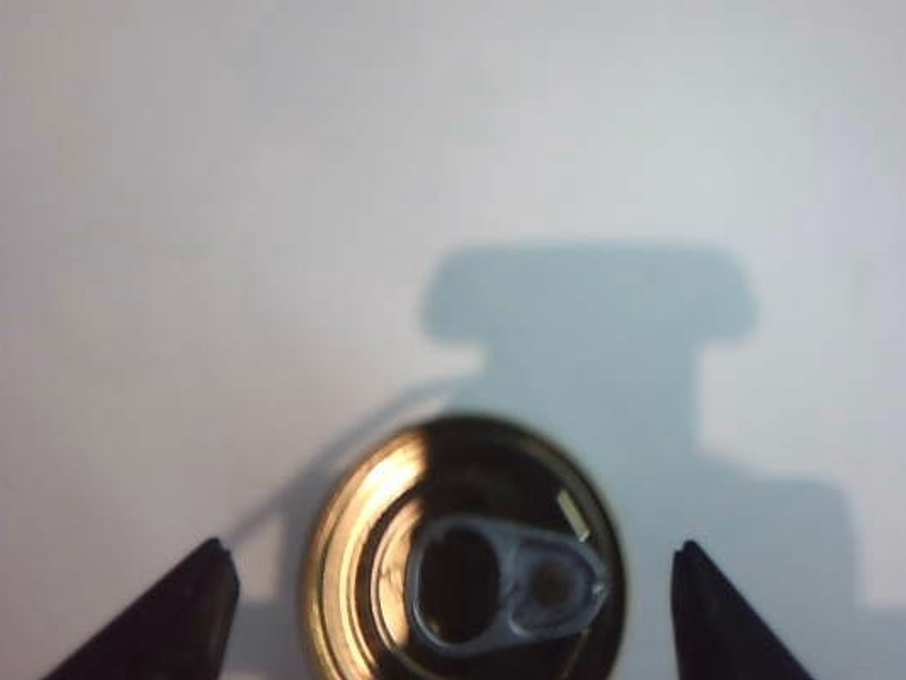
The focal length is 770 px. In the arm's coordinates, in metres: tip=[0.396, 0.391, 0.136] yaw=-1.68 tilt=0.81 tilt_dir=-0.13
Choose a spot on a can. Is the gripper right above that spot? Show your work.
Can: at (464, 556)
Going straight down, the gripper lands at: (480, 535)
Gap right in the picture: about -0.003 m
Gap up in the picture: about -0.003 m
Picture right, in the arm's axes = (cos(yaw), sin(yaw)) = (cos(-1.68), sin(-1.68)) = (-0.109, -0.994)
Picture up, in the arm's axes = (-sin(yaw), cos(yaw)) = (0.994, -0.109)
Move = gap right * picture right + gap up * picture up = -0.003 * (-0.109, -0.994) + (-0.003) * (0.994, -0.109) = (-0.003, 0.003) m
New position = tip + move = (0.396, 0.391) + (-0.003, 0.003) = (0.393, 0.394) m
Length of the move = sqrt((-0.003)^2 + 0.003^2) = 0.004 m
Lined up (within 0.02 m)? 0.004 < 0.02, so yes
